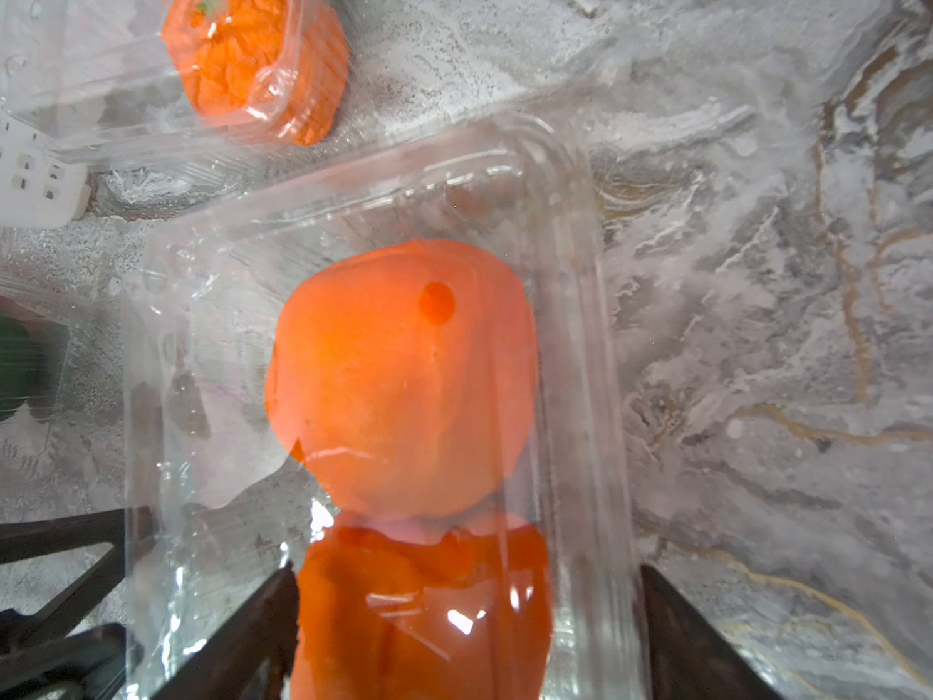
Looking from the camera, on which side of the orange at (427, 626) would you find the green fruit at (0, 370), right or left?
Left.
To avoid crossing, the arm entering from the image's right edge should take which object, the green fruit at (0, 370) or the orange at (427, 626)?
The orange.
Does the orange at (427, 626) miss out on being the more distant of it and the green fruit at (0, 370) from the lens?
Yes.
